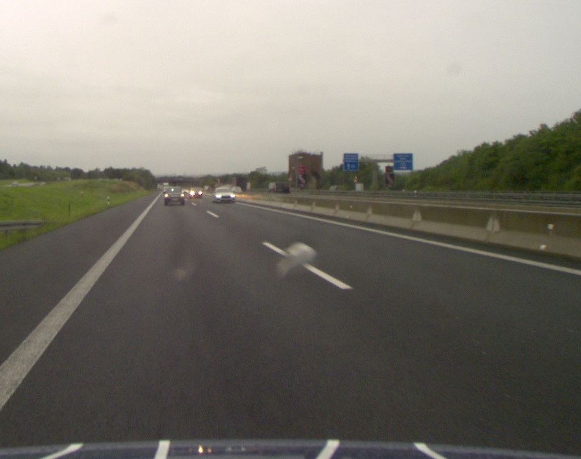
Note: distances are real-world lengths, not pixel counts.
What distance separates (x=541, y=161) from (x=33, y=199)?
244 ft

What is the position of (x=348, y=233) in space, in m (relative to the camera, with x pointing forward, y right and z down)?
(16.78, 1.53, 0.09)

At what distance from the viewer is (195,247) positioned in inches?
515

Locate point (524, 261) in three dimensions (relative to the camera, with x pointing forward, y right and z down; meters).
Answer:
(11.13, 4.19, 0.56)

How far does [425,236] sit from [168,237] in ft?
25.1

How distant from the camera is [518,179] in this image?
3584 inches

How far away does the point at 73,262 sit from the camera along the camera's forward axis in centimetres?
1056

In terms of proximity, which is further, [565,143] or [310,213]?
[565,143]

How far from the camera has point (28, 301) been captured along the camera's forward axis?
686 centimetres

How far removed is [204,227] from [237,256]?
321 inches

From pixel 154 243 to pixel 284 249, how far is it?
3.88m

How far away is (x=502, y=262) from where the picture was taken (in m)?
11.2

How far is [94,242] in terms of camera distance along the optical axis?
48.2 feet

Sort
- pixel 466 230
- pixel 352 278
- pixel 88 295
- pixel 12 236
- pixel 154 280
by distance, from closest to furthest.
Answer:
pixel 88 295 < pixel 154 280 < pixel 352 278 < pixel 466 230 < pixel 12 236

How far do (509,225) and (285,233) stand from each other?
6670 millimetres

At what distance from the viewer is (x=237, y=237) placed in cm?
1550

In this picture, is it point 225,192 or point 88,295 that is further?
point 225,192

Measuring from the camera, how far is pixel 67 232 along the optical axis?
1760 centimetres

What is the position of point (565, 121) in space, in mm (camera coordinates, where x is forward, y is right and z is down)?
(84148, 37719, -16107)

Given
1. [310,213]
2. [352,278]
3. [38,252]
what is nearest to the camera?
[352,278]

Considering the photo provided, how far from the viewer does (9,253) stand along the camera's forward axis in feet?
40.6

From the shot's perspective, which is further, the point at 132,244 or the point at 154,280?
the point at 132,244

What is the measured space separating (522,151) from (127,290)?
87965 millimetres
